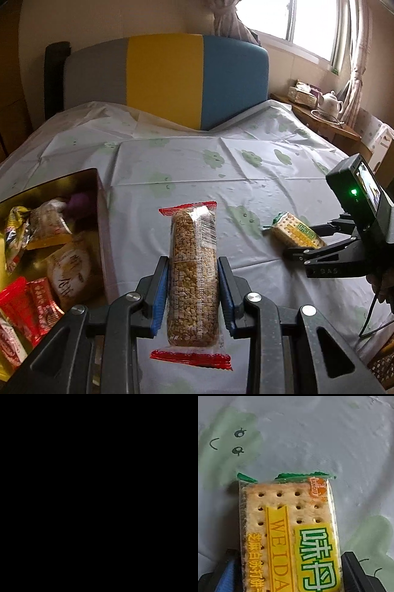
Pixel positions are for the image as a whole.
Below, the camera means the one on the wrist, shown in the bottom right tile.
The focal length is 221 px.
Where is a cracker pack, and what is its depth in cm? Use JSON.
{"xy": [291, 558], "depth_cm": 10.2}
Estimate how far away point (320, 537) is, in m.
0.106
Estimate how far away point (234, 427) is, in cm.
14.9
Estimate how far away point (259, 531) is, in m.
0.107
